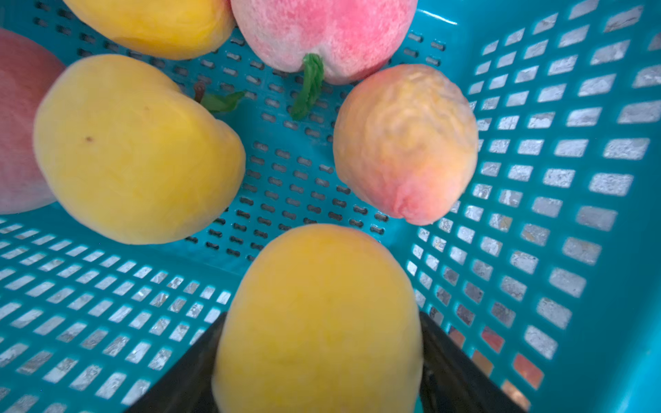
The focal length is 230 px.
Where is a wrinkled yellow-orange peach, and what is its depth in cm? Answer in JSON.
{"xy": [405, 139], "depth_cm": 9.0}
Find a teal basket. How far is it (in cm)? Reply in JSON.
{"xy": [533, 271], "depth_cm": 8.4}
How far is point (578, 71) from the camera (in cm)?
8.6
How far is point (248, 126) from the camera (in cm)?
15.0
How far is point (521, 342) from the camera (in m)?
0.083
